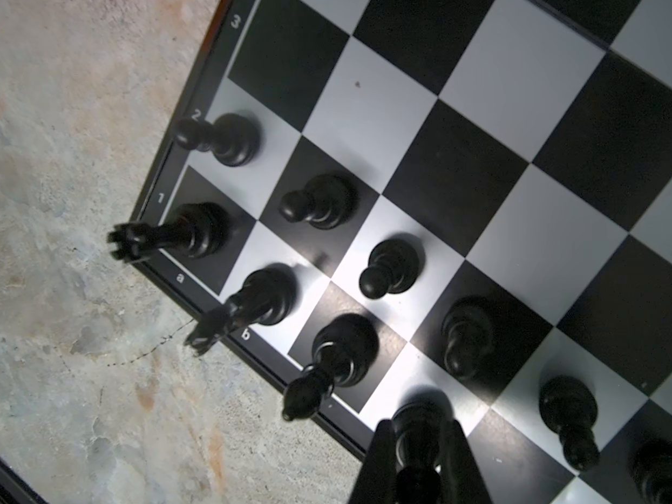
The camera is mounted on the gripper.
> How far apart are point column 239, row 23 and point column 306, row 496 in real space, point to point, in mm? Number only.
173
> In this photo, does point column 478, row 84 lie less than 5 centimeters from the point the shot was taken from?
No.
